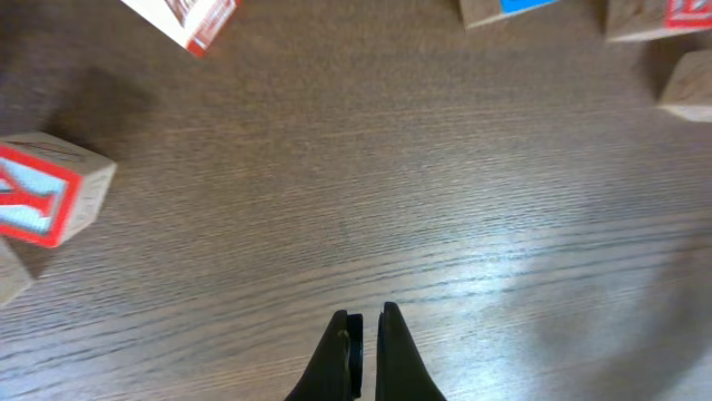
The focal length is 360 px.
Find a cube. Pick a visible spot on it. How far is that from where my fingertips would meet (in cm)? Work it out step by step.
Where the fingertips would meet: at (352, 329), depth ~ 9.5 cm
Cube: at (56, 176), depth ~ 12.4 cm
Ahead = object depth - fingertip depth = 12.4 - 9.5 = 2.9 cm
Right of the fingertips ~ -10.3 cm
Down from the fingertips ~ -4.2 cm
Straight-line distance = sqrt(ahead**2 + right**2 + down**2) = sqrt(2.9**2 + (-10.3)**2 + (-4.2)**2) = 11.5 cm
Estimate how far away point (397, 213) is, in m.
0.191
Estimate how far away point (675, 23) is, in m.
0.163
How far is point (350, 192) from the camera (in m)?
0.182
